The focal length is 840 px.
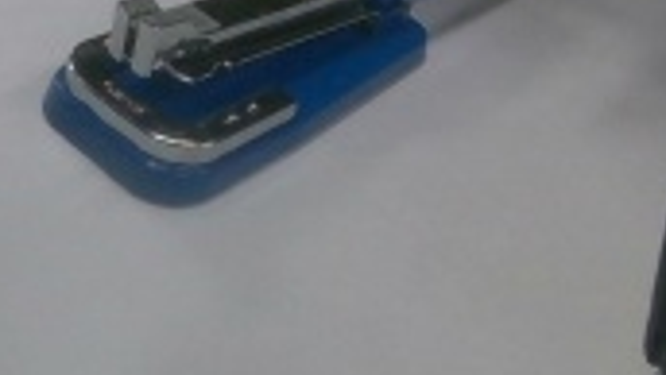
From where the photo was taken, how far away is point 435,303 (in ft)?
0.703

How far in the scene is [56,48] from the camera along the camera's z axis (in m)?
0.245

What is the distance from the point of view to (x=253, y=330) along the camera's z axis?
0.190 meters

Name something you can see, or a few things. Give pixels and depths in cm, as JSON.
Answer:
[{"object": "stapler", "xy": [269, 52], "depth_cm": 23.4}]

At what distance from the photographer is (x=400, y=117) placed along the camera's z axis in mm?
272

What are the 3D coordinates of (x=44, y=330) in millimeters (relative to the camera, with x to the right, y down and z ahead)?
(-61, 31, 171)

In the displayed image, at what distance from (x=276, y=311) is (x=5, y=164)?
7.8cm

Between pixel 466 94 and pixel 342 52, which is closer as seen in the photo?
pixel 342 52

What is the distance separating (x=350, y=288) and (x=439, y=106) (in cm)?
9.5

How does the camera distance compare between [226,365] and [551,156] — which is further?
[551,156]

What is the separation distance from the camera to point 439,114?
0.280 meters

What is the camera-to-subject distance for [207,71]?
21.5cm

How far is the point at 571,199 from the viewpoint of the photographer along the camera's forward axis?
0.871 ft

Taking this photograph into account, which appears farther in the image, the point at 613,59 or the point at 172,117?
the point at 613,59

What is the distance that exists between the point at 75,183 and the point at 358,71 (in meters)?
0.101

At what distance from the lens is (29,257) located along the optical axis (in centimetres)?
18.4

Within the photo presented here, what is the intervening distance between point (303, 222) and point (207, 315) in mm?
43

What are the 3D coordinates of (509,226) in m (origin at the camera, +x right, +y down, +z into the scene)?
(0.047, 0.011, 0.247)
